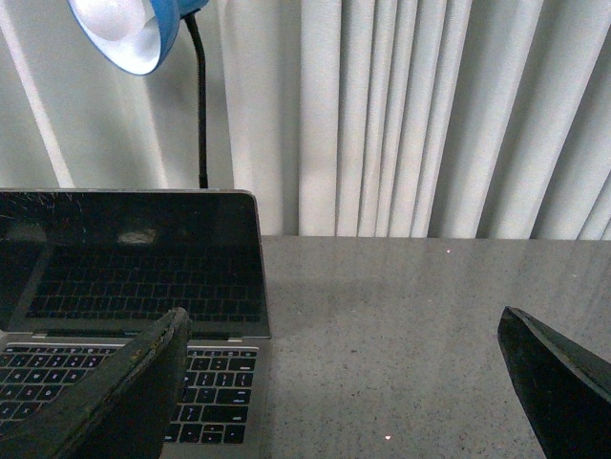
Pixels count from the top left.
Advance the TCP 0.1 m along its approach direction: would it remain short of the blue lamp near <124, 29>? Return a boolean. True
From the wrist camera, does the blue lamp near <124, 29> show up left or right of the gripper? left
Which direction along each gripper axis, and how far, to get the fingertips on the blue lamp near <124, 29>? 0.177 m to the left, 0.059 m up, 0.321 m forward
